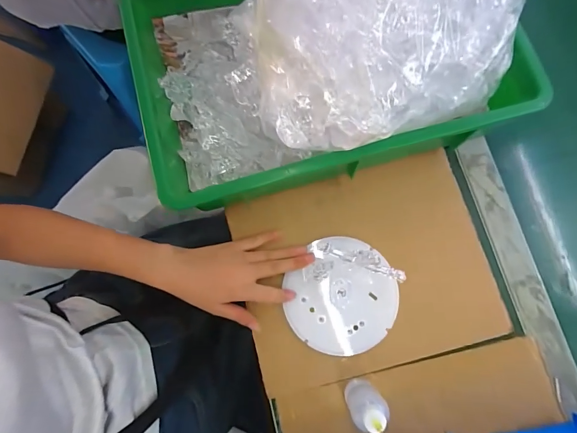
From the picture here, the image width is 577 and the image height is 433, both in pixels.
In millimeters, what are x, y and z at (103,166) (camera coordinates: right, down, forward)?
(-375, -102, 691)

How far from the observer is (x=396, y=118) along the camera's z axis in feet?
1.000

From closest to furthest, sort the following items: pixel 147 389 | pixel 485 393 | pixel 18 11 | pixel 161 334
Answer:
pixel 485 393, pixel 147 389, pixel 161 334, pixel 18 11

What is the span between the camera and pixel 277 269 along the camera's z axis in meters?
0.387

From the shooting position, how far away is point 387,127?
0.979 ft

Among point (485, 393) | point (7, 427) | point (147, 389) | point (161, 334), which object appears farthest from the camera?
point (161, 334)

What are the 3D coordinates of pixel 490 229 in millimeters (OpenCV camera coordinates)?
(246, 16, 415)

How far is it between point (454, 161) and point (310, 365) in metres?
0.296

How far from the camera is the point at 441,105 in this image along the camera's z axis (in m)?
0.313

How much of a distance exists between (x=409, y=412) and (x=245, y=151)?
0.343m

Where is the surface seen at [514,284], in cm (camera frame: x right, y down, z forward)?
(26.3, 7.9, 39.6)

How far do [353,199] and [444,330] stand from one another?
18.3 cm

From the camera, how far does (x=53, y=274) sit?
2.455ft

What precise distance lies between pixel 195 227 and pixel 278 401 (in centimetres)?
30.0

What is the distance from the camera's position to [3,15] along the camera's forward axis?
1.200m

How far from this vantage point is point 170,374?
453mm

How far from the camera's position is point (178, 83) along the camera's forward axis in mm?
392

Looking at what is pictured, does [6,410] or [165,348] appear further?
[165,348]

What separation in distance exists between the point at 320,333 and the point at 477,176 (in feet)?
0.908

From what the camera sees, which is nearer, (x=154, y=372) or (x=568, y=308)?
(x=154, y=372)

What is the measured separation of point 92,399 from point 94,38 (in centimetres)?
75.7

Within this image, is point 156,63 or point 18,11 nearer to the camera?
point 156,63

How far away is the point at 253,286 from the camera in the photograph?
36.9 centimetres
